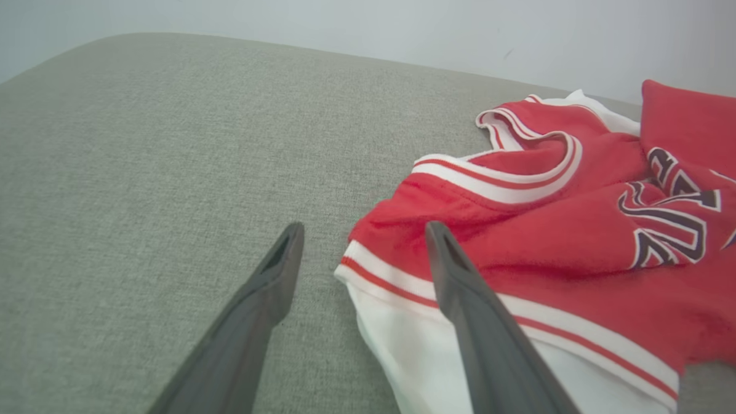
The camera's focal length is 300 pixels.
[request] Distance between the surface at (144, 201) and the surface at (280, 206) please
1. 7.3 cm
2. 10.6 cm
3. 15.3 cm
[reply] 1. 7.3 cm
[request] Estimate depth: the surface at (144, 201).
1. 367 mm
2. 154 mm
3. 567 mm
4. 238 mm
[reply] 2. 154 mm
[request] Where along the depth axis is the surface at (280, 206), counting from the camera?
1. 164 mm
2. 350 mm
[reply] 1. 164 mm
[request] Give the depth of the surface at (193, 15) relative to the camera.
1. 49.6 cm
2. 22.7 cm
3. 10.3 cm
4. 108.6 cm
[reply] 1. 49.6 cm
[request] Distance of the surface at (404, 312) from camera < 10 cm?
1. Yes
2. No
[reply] 2. No
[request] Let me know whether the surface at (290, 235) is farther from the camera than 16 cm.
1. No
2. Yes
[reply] 1. No
